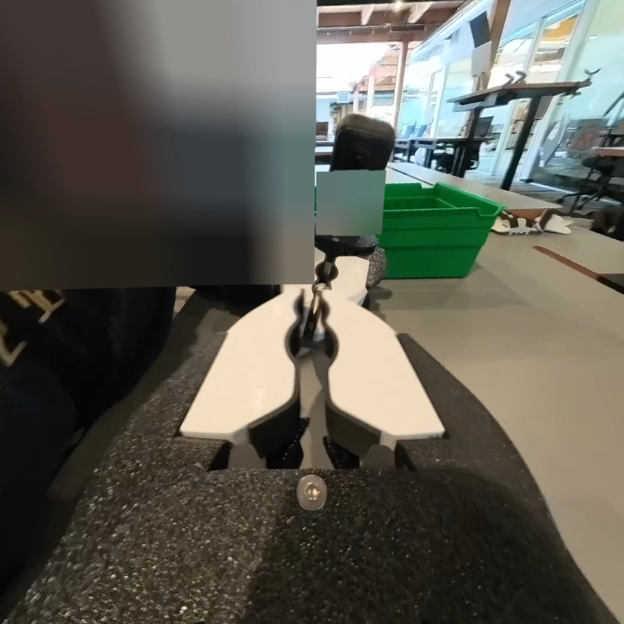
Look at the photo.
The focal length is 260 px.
| distance camera to the point at (116, 407) | 22.1 cm |
| farther from lens, the point at (483, 17) or the point at (457, 325) | the point at (483, 17) |
| the point at (351, 425) vs the point at (614, 265) nearer | the point at (351, 425) |
| the point at (537, 30) camera distance | 442.8 cm |
| the point at (279, 575) depth value | 3.9 cm |
| the point at (457, 325) distance from the point at (483, 17) | 377.7 cm |
